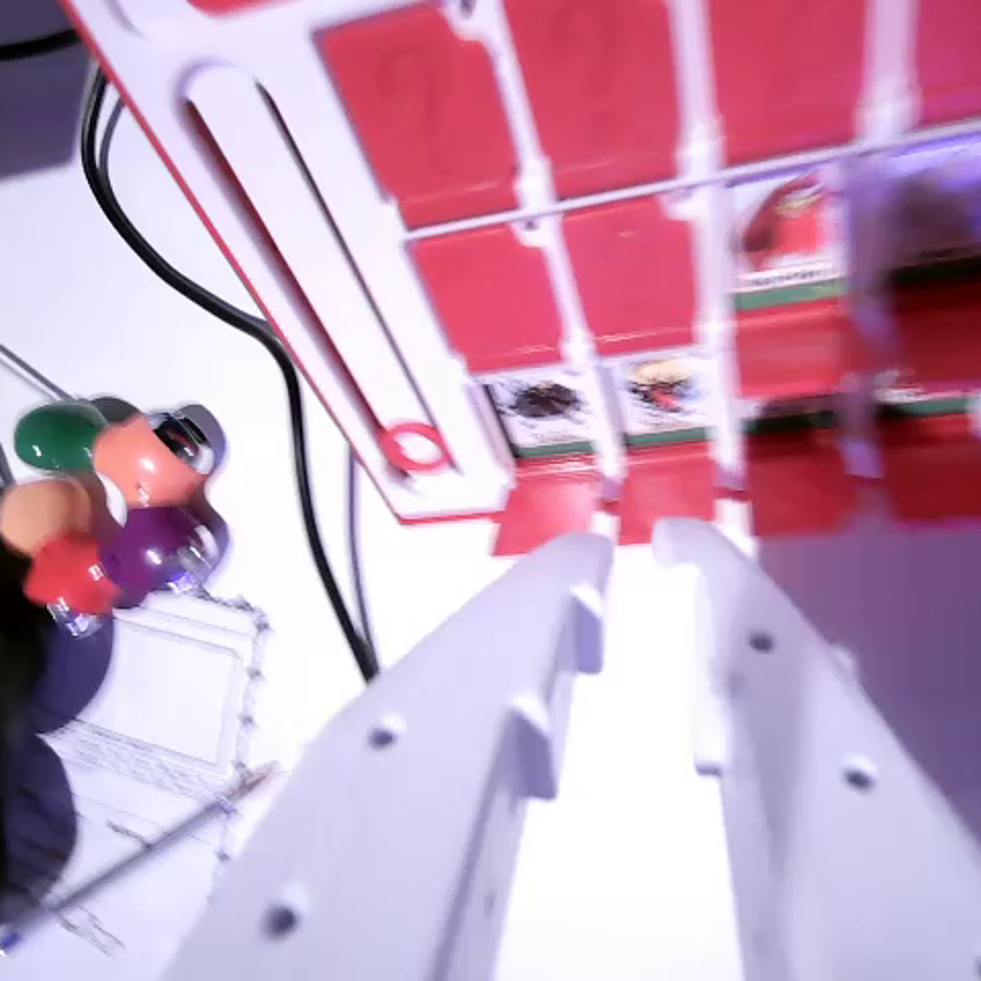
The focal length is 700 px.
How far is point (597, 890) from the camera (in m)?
0.21
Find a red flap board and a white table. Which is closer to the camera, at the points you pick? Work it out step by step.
Red flap board: pixel (632, 227), depth ≈ 14.2 cm
White table: pixel (99, 348), depth ≈ 25.3 cm
Depths: 14.2 < 25.3
Answer: red flap board
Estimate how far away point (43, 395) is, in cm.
25.9
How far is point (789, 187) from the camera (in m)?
0.14
